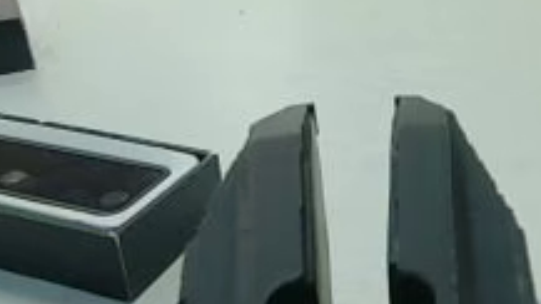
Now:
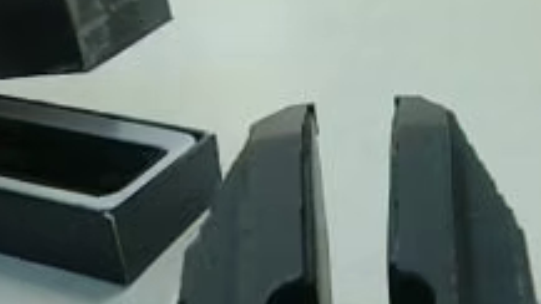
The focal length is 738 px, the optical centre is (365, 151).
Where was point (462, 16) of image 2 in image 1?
[463, 36]
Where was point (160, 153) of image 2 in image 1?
[164, 173]
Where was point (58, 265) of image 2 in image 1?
[64, 281]
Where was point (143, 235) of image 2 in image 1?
[146, 253]
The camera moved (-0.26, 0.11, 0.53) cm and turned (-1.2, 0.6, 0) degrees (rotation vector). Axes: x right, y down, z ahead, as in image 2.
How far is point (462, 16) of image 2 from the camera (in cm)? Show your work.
In image 1: (463, 36)
Lens distortion: small
Without the rotation = (463, 36) rotated by (1.2, -0.6, 0) degrees = (455, 20)
Disparity in x = 455 − 462 = -7 px, too small to triangulate
Depth by eye ≈ 36.5 cm
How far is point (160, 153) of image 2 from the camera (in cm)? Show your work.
In image 1: (164, 173)
Lens distortion: small
Without the rotation = (164, 173) rotated by (1.2, -0.6, 0) degrees = (156, 158)
Disparity in y = 158 − 153 = 5 px, too small to triangulate
Depth by eye ≈ 21.2 cm
